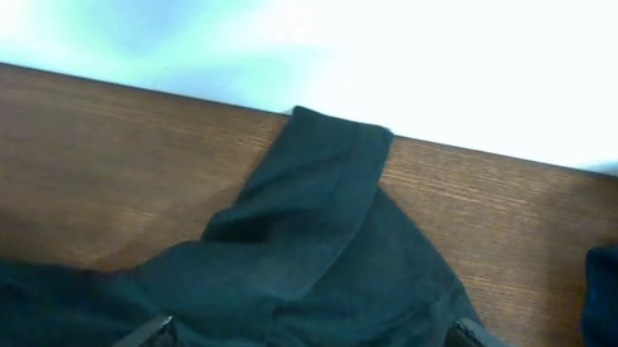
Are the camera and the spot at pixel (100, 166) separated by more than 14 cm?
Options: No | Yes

Yes

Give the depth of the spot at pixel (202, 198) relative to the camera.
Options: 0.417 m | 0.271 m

0.271 m

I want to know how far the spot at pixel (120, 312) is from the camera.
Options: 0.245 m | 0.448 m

0.245 m

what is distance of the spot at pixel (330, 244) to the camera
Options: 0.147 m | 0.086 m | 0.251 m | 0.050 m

0.251 m

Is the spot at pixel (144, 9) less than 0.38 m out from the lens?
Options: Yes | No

Yes

